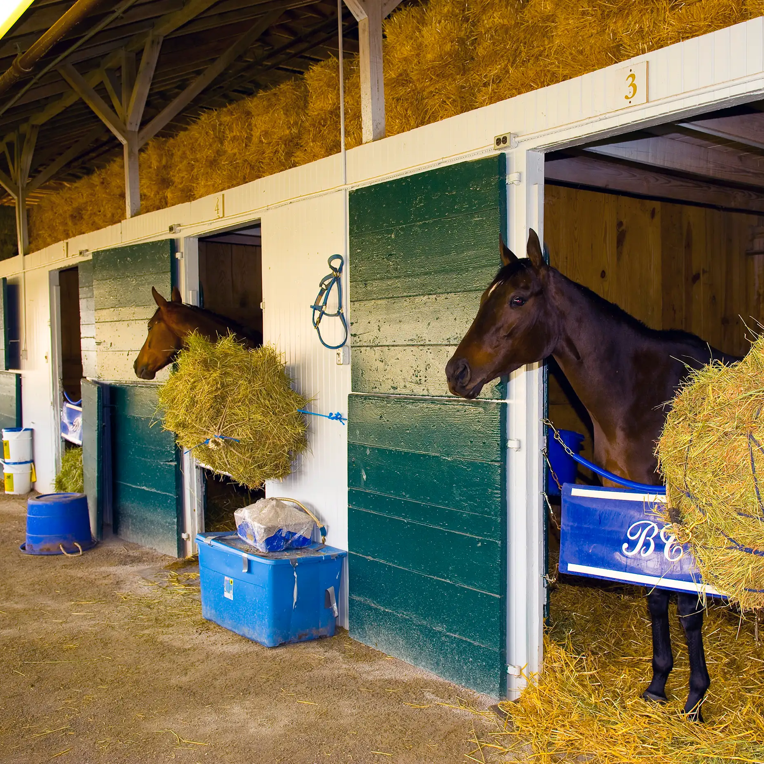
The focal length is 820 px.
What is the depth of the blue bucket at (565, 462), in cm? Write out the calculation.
Edge pixels: (560, 429), (559, 495)
True span ≈ 29.6 cm
Apparent span = √((560 - 559)² + (495 - 429)²) = 66 px
Distance = focal length × true span / apparent span = 820 × 29.6 / 66 = 367.8 cm
